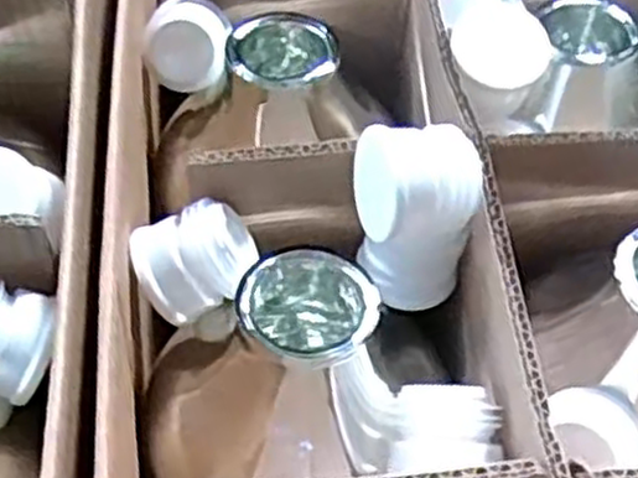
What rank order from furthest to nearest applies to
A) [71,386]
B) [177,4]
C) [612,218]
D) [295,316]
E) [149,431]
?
[177,4] > [612,218] > [149,431] > [295,316] > [71,386]

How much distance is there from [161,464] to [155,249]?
3.48 inches

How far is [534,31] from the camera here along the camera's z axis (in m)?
0.43

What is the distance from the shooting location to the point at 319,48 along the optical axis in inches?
17.17

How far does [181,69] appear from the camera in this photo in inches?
17.93

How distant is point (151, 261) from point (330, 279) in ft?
0.24

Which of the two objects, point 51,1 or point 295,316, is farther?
point 51,1

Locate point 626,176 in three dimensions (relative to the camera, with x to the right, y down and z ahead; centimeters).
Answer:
(13.7, -2.8, 41.4)

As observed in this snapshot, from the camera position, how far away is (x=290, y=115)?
0.44 meters

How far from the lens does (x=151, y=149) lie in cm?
46.4

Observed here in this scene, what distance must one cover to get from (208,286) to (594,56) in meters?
0.23

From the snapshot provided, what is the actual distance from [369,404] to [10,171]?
0.582 feet

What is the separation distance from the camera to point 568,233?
422 mm

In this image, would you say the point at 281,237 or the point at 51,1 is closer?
the point at 281,237

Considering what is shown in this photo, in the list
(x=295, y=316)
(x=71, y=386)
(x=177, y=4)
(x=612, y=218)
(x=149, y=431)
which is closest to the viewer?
(x=71, y=386)

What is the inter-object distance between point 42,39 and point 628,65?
0.938 ft

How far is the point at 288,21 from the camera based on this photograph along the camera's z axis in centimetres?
43.6

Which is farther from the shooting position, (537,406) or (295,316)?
(295,316)

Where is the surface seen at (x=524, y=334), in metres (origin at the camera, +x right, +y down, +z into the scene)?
(0.072, 0.033, 0.322)

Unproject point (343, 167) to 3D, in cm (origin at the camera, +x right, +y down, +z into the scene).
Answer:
(1.0, -2.9, 37.9)

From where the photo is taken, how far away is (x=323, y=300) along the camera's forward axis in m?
0.34

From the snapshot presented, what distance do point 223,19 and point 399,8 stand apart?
0.09m

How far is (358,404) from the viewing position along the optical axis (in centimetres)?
35.1
